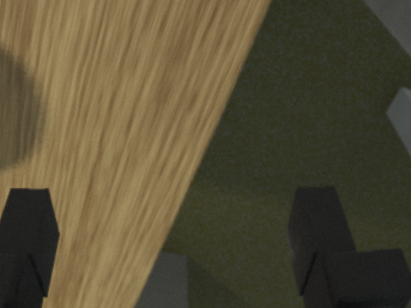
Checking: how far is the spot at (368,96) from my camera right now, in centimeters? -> Looks like 127.2 cm.
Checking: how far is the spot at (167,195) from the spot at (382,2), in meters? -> That's roughly 0.480 m.
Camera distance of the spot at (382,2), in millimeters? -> The spot at (382,2) sits about 644 mm away.
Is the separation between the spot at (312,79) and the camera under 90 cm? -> no
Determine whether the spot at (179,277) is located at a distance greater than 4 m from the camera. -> no
